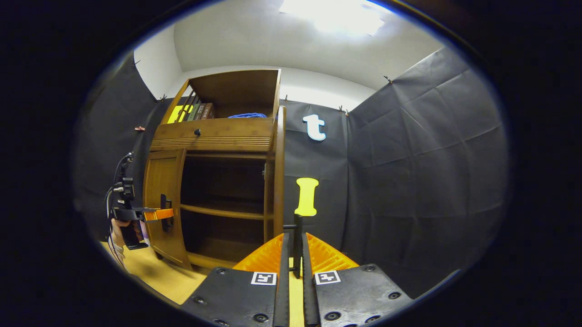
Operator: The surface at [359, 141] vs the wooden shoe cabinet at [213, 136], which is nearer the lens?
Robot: That's the wooden shoe cabinet at [213, 136].
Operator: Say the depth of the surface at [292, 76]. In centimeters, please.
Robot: 171.0 cm.
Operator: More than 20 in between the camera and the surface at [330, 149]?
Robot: yes
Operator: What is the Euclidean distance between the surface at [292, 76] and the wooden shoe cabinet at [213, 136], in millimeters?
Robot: approx 1858 mm
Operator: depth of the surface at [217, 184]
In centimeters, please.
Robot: About 71.5 cm.
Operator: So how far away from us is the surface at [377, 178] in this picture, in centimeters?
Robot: Roughly 82.8 cm.
